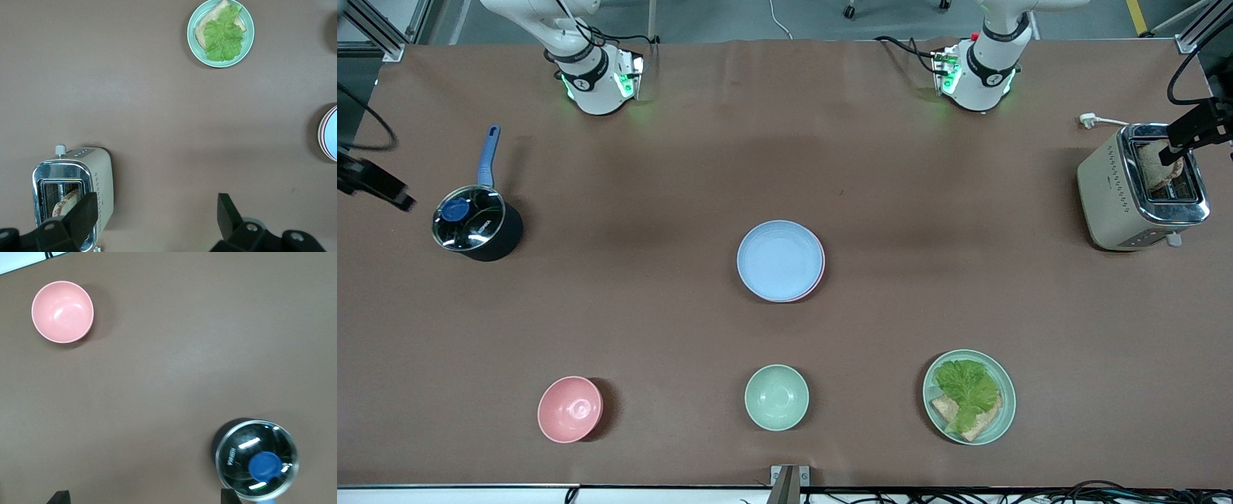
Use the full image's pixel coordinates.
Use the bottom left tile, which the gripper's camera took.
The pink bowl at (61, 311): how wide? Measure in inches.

About 5.4 inches.

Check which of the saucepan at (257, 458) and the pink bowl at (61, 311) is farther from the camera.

The pink bowl.

